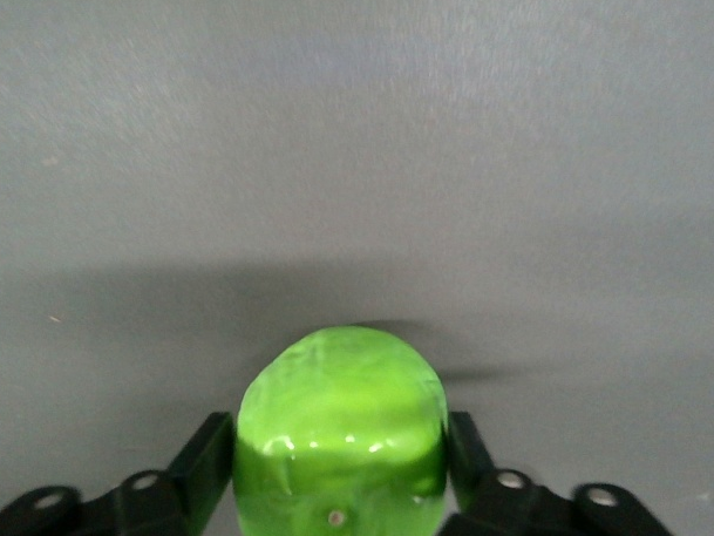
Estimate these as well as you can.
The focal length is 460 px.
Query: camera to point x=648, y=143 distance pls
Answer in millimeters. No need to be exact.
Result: 161 mm
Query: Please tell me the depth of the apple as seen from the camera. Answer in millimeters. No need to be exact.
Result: 124 mm
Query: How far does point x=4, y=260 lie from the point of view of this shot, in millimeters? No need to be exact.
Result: 173 mm
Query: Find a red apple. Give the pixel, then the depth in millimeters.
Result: I can't see the red apple here.
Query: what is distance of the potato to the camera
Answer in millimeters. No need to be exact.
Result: The camera can't see the potato from here.
